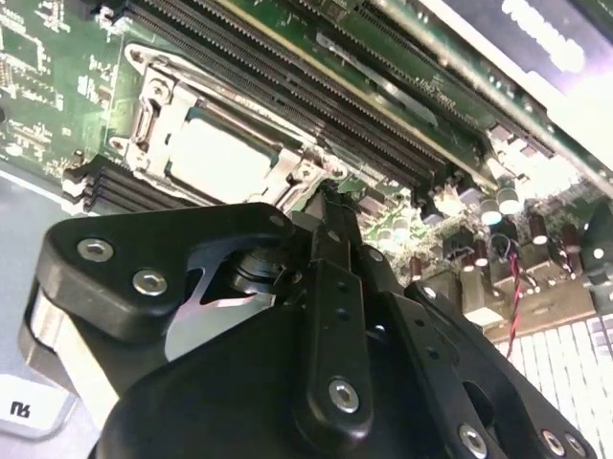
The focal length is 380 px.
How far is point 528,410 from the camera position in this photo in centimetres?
8.0

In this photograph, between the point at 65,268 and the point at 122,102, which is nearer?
the point at 65,268

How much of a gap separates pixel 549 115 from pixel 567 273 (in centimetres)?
14.5

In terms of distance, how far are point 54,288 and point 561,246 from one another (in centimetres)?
19.4

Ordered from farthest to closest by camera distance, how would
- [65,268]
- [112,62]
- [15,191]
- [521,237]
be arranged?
1. [15,191]
2. [521,237]
3. [112,62]
4. [65,268]

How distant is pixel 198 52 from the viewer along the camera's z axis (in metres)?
0.139

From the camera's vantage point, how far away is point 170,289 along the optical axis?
7.2 cm

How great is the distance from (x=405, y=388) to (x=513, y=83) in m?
0.059

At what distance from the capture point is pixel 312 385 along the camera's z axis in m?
0.061

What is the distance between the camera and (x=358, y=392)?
2.52 inches

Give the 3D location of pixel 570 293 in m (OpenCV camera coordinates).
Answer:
(0.122, 0.030, 0.172)

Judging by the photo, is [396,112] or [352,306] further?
[396,112]

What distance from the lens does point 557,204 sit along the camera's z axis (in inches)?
6.43

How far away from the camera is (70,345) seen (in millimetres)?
69

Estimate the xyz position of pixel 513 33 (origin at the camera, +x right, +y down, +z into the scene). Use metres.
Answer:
(0.030, -0.028, 0.054)

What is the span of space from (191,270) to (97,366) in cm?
3.2

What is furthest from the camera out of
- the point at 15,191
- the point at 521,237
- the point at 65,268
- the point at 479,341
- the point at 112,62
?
the point at 15,191

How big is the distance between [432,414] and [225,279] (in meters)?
0.063

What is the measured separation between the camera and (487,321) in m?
0.197

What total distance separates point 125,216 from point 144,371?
34mm

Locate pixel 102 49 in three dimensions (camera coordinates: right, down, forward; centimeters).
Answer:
(-7.9, -7.0, 14.8)

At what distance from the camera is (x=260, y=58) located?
0.136m
